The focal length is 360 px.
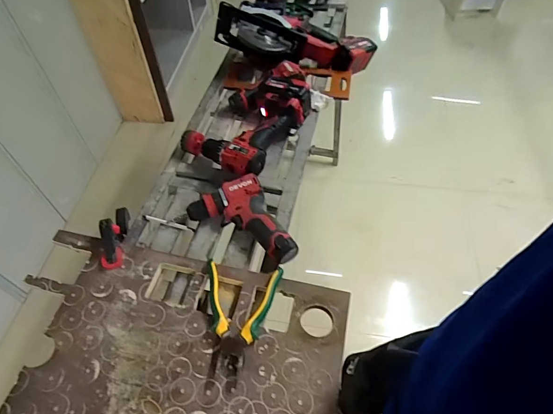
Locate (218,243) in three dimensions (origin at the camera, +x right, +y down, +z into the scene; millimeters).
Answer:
(-109, 69, 668)

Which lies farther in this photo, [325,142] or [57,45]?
[325,142]

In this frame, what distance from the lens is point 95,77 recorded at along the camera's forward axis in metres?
1.686

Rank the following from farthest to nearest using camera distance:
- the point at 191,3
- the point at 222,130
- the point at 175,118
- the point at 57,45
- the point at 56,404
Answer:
the point at 191,3 → the point at 175,118 → the point at 57,45 → the point at 222,130 → the point at 56,404

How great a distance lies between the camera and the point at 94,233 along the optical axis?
176.8 centimetres

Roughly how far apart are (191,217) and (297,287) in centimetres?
24.0

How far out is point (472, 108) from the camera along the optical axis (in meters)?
2.571

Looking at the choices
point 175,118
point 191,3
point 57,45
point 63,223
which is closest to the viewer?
point 57,45

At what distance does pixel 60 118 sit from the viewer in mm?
1621

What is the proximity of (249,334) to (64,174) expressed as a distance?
1577mm

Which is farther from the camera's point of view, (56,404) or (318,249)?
(318,249)

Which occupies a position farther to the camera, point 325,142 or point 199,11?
point 199,11

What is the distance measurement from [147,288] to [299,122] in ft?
1.559

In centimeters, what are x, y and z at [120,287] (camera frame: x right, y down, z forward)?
(-26.1, 13.5, 58.2)

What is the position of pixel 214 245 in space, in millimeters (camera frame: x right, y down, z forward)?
(-116, 72, 666)

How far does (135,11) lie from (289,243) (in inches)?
56.88

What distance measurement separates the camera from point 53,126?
5.288 ft

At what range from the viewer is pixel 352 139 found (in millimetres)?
2007

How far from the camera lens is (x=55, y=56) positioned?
1467 mm

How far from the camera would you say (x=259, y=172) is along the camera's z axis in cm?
71.6

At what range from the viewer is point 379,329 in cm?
140.5

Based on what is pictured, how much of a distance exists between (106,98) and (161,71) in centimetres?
30.6

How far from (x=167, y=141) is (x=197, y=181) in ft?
4.858
